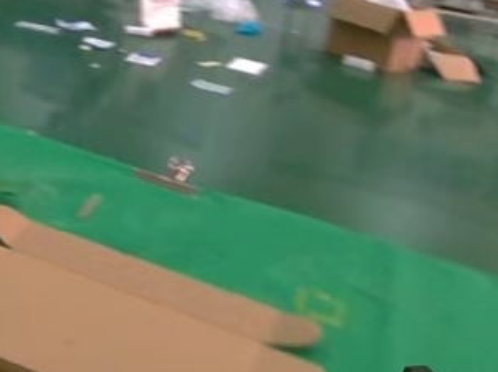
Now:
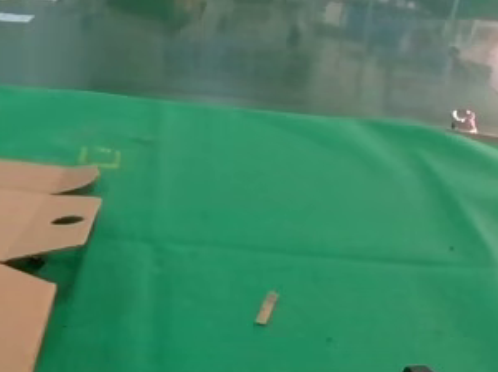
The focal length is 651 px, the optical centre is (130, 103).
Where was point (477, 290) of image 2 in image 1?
out of view
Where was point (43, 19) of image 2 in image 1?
[240, 92]
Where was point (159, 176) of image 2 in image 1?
[390, 349]
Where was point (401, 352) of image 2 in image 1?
out of view
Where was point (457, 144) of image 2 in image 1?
out of view
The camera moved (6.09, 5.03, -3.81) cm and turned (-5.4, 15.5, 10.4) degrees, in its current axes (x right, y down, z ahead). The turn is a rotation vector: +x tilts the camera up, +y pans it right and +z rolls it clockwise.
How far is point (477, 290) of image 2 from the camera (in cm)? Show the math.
Match in image 1: out of view, so can't triangulate
Depth ≈ 48.0 cm
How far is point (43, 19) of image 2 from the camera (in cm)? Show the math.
Match in image 1: (240, 92)
Lens distortion: small
With the camera's turn undone = (240, 92) rotated by (5.4, -15.5, -10.4) degrees = (54, 27)
Shift in x = 54 − 43 = 11 px
Pixels from centre = 54 − 130 = -76 px
Depth = (focal length × move right − pixels from centre × move ahead) ÷ shift = (651 × 6.09 − (-76) × (-3.81)) ÷ 11 = (3964.59 − 289.56) ÷ 11 = 3675.03 ÷ 11 = 334.1 cm
